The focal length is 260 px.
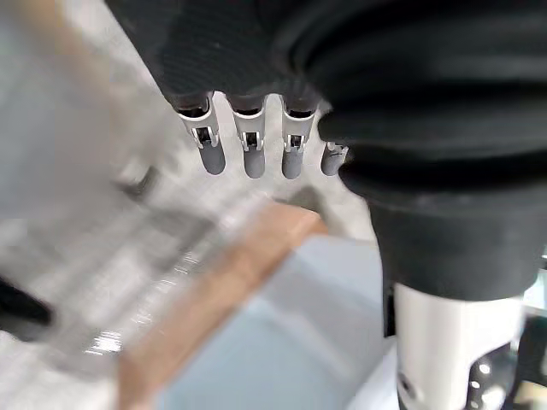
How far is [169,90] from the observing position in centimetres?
9.0

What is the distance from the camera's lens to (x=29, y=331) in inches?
16.41

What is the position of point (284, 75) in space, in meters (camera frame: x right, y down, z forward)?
(0.001, -0.041, 0.075)

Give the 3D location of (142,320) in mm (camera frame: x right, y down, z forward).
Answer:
(-276, 213, 510)

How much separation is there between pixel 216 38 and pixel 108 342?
597 millimetres

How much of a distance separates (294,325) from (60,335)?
0.417 m

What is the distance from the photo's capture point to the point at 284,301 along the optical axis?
39.4 cm

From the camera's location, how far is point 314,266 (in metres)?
0.415

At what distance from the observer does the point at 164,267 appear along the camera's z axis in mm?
511

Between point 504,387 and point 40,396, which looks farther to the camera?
point 40,396

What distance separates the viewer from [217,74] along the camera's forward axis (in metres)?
0.078

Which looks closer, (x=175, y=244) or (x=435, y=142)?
(x=435, y=142)

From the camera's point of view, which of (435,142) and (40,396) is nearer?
(435,142)

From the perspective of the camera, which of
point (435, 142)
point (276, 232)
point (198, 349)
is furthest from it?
point (276, 232)

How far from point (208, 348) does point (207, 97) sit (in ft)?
1.341

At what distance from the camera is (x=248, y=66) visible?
7.3 cm

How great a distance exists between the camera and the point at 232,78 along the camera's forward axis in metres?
0.079

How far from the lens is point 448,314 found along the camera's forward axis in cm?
5.2

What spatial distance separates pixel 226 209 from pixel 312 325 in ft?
1.028

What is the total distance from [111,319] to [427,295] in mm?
580

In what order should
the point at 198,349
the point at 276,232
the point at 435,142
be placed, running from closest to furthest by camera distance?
the point at 435,142 < the point at 198,349 < the point at 276,232

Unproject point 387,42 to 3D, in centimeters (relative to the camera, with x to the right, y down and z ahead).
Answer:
(1.8, -2.9, 4.4)
